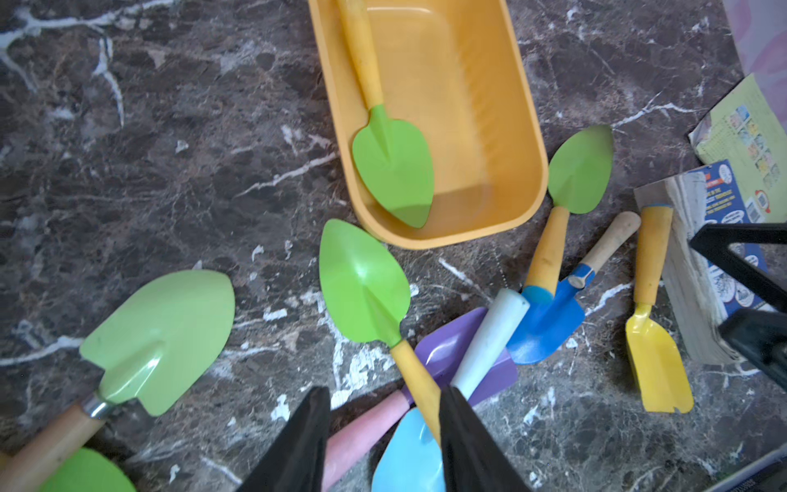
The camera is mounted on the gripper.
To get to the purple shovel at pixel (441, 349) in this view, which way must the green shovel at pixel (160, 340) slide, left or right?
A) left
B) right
B
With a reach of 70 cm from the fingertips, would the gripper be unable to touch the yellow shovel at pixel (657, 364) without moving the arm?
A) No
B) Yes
A
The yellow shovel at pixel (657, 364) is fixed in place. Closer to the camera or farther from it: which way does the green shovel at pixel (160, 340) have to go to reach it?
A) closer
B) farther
B
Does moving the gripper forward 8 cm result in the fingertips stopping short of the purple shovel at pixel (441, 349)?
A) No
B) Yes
B
